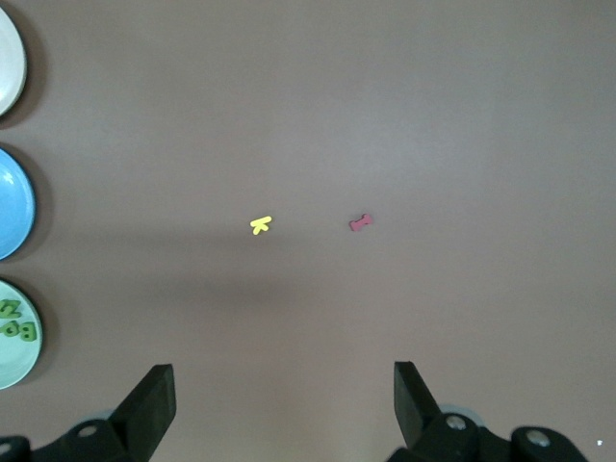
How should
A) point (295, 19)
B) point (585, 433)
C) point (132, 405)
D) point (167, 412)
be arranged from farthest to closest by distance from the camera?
point (585, 433)
point (295, 19)
point (167, 412)
point (132, 405)

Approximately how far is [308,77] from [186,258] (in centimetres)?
34.2

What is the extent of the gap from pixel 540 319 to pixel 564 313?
39 millimetres

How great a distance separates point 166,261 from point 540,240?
1.959 ft

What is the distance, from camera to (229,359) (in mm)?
623

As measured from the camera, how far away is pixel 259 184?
0.58m

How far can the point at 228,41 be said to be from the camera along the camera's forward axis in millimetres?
556

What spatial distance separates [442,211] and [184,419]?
0.56 m

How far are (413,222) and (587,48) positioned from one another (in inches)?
14.07

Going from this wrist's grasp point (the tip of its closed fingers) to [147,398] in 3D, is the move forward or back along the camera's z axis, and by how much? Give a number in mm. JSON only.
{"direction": "back", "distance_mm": 41}

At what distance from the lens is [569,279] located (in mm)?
591

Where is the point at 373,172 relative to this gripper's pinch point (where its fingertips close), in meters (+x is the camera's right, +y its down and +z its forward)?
(0.110, -0.152, 0.413)

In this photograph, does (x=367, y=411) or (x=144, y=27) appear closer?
(x=144, y=27)

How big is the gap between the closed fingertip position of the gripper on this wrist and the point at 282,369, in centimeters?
49.1

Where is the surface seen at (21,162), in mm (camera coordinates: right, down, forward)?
(-460, -112, 588)

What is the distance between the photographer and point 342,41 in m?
0.55

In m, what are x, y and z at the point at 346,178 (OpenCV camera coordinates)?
(0.056, -0.084, 0.579)

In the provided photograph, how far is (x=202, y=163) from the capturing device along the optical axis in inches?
22.88

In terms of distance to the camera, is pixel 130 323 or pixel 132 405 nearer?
pixel 132 405

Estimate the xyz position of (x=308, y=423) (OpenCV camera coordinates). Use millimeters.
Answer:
(-3, 327, 636)

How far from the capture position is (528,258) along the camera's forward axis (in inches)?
23.15

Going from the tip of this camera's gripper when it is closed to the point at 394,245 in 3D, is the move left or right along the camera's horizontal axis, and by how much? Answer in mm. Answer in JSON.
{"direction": "right", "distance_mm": 144}

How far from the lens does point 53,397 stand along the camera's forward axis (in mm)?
640

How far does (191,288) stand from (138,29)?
1.334ft

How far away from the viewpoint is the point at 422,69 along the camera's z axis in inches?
21.83

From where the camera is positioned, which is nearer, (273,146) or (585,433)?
(273,146)

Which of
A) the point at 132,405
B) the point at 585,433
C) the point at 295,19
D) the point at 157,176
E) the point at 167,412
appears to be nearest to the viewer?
the point at 132,405
